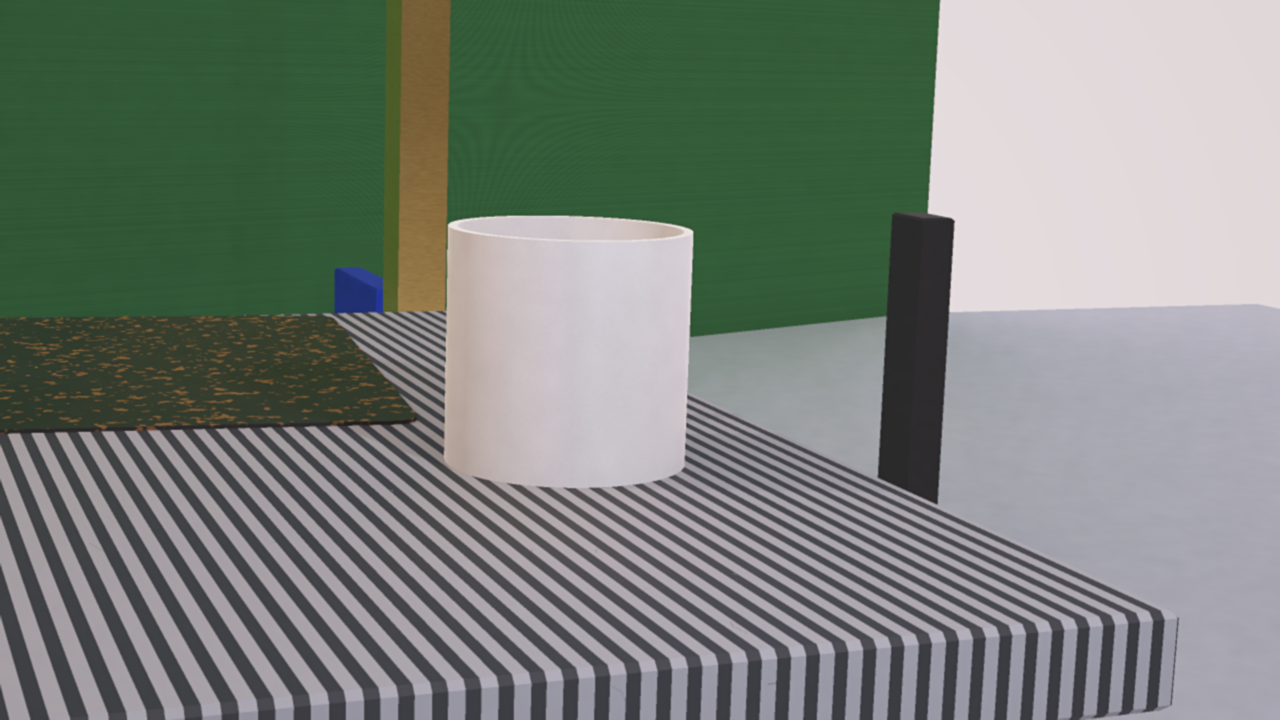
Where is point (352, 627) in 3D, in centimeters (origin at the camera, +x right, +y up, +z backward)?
(-7.2, -6.7, -49.0)

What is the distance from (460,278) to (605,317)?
53mm

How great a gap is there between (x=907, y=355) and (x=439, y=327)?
2244mm

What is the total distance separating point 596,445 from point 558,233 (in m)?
0.101

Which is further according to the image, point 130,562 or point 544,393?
point 544,393

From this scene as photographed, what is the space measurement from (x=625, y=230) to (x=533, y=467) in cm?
10.7

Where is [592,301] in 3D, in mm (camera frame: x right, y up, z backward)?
(-15, 19, -637)

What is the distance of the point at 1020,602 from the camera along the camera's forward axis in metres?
0.532

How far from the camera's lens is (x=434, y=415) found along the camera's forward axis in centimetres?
75.8

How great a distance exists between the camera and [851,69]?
579.4 cm

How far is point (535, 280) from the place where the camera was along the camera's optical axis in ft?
2.087

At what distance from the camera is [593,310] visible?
0.638 meters

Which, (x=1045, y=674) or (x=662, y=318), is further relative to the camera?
(x=662, y=318)

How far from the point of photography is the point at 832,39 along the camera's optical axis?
5722mm

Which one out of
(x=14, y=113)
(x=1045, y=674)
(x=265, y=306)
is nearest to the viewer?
(x=1045, y=674)

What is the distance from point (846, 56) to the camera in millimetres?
5772

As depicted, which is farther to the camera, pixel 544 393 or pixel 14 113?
pixel 14 113

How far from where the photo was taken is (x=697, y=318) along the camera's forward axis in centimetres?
552.6

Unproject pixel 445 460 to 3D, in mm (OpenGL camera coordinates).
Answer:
(-67, -35, -677)

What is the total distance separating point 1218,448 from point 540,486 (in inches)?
149.99

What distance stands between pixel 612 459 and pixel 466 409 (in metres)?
0.053

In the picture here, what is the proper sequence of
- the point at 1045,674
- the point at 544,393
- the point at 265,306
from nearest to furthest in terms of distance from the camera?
the point at 1045,674 → the point at 544,393 → the point at 265,306

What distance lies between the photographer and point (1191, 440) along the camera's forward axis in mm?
4308
